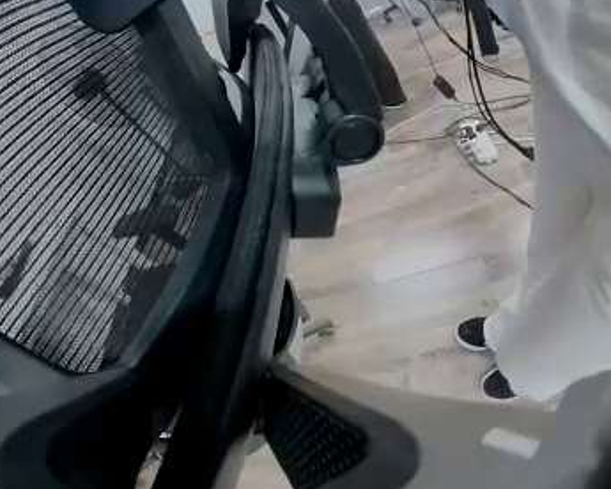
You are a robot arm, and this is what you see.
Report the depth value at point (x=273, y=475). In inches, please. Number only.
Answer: 28.3
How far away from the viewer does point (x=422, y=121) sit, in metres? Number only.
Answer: 1.270
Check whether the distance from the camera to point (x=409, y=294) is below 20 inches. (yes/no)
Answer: No
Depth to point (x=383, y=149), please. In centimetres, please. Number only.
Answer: 127.4
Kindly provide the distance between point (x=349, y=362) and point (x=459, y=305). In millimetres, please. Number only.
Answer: 384
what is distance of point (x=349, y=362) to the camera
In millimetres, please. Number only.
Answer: 860
